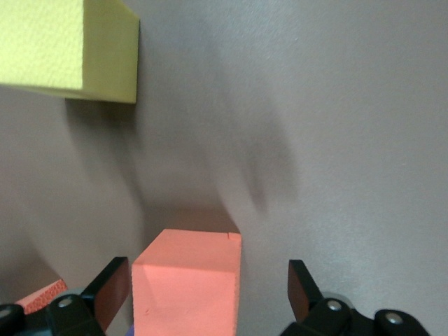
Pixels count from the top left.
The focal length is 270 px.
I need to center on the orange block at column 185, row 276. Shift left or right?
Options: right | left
left
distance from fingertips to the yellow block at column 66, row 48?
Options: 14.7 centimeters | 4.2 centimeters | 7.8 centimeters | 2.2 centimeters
14.7 centimeters
